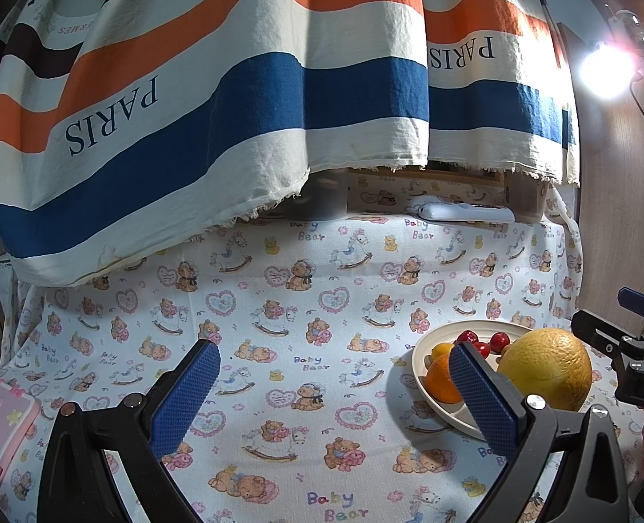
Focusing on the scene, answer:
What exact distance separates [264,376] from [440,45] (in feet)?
1.601

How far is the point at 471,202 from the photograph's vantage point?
421 mm

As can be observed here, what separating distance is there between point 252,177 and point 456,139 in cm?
29.8

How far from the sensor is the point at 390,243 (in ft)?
0.989

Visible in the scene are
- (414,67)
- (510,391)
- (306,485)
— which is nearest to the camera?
(510,391)

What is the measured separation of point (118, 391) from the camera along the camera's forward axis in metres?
0.203

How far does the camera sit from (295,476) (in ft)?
0.481

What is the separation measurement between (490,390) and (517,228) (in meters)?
0.363

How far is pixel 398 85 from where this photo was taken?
0.205 m

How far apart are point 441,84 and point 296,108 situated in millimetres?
258

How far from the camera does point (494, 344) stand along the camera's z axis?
262 mm

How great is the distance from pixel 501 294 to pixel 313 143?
34.0 cm

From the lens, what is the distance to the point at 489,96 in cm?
23.8

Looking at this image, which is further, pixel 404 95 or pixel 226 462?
pixel 404 95

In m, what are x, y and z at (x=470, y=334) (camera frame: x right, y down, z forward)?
(0.169, 0.084, 0.271)

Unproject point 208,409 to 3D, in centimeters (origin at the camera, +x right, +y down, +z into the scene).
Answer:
(-10.4, 13.4, 20.5)

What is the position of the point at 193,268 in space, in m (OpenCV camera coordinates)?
(-0.143, 0.007, 0.280)

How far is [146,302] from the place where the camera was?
11.10 inches

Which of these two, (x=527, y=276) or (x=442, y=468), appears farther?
(x=527, y=276)

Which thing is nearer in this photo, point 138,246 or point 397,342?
point 138,246

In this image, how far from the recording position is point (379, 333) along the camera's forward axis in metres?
0.321

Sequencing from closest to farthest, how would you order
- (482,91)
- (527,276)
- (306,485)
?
(306,485), (482,91), (527,276)

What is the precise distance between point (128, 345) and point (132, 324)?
1.12 inches
